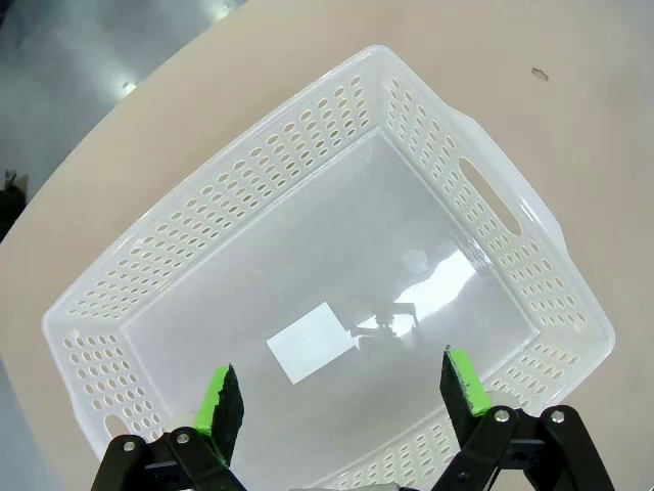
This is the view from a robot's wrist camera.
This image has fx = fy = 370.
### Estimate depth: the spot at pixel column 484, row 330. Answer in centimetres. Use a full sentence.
The z-distance from the camera to the spot at pixel column 484, row 330 is 22.5 cm.

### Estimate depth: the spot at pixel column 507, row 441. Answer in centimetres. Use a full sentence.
The z-distance from the camera to the spot at pixel column 507, row 441 is 7.6 cm.

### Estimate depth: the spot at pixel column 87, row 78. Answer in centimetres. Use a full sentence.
The z-distance from the camera to the spot at pixel column 87, row 78 is 143.6 cm.

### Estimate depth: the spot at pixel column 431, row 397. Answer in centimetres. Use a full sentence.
The z-distance from the camera to the spot at pixel column 431, row 397 is 22.5 cm.

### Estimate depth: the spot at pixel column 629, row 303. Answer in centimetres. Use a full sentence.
The z-distance from the camera to the spot at pixel column 629, row 303 is 20.8 cm.

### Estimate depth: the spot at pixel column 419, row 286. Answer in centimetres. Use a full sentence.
The z-distance from the camera to the spot at pixel column 419, row 286 is 23.5 cm.

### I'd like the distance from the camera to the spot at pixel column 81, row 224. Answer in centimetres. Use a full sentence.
The estimated depth of the spot at pixel column 81, row 224 from the camera is 28.4 cm.

